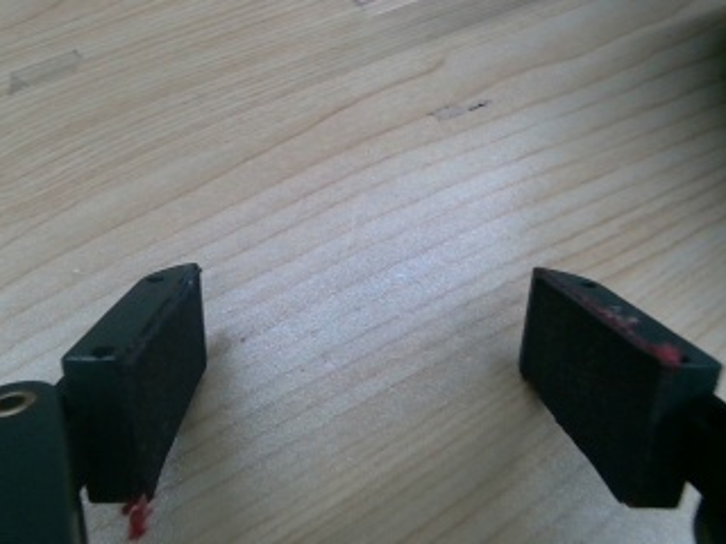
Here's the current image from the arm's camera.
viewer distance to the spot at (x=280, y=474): 0.095 meters
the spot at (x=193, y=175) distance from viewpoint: 0.128 meters
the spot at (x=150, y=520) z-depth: 0.089 meters
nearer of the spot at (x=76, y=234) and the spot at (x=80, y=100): the spot at (x=76, y=234)
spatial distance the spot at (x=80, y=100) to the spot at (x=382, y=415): 0.124 meters
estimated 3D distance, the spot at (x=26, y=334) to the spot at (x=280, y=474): 0.065 meters
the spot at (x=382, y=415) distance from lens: 0.103 meters
